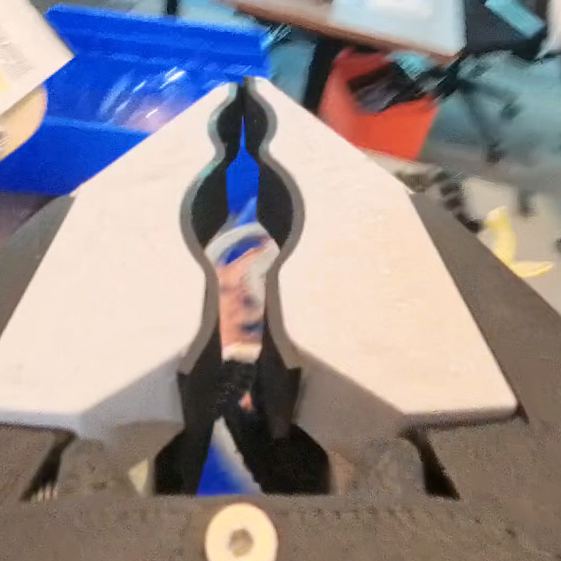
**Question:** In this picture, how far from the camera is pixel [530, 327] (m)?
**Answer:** 0.079m

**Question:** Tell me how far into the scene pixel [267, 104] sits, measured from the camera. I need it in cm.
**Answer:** 11.4cm

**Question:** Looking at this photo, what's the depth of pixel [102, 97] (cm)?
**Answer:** 62.0cm

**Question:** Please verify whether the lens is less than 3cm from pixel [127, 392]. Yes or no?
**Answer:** no

